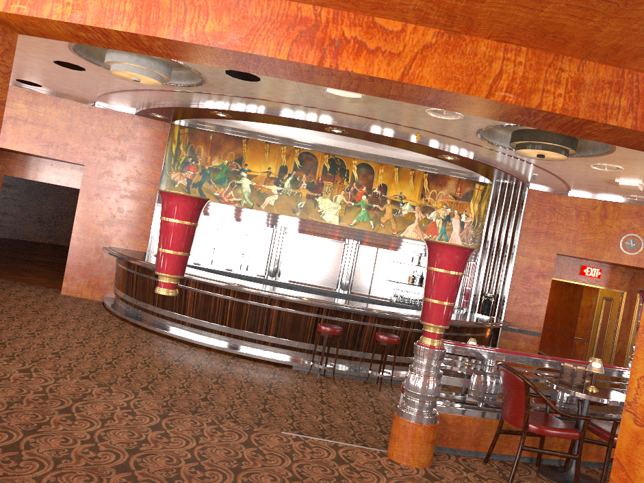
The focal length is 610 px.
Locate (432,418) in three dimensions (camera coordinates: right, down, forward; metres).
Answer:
(0.80, 1.27, 4.36)

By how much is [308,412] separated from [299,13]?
5.24 m

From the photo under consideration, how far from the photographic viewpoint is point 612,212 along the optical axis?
1107 centimetres

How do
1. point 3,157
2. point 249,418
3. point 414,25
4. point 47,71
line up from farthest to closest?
point 3,157, point 47,71, point 249,418, point 414,25

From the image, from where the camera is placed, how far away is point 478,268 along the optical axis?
1158cm

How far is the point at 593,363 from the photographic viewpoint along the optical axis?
4.65m

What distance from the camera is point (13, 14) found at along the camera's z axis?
6.99 feet

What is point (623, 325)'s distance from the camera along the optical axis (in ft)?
39.0

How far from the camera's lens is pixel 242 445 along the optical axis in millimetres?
4126

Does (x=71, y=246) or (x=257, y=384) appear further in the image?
(x=71, y=246)

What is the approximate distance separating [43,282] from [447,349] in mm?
10442

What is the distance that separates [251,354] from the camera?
8651mm

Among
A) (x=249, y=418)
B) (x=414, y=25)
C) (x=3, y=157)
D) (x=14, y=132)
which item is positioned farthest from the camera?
(x=3, y=157)

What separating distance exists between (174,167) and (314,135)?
274cm

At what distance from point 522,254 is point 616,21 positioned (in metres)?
10.1

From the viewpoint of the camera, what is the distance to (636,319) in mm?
11629

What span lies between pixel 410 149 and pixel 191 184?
4432mm

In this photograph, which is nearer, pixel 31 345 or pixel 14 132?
pixel 31 345

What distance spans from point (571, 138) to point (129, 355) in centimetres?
607

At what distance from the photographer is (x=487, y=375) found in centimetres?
486

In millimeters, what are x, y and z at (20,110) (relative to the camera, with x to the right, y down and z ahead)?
(-5332, -2320, 10756)

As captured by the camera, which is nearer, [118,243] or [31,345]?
[31,345]

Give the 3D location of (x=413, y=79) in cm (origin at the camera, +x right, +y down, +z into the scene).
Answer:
(31, -55, 208)
